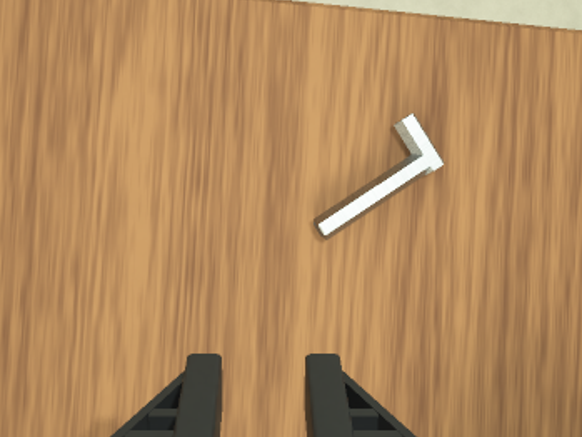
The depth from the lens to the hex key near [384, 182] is 0.225 m.
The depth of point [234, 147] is 0.224 m.
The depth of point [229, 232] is 0.223 m.
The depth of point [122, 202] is 0.217 m.
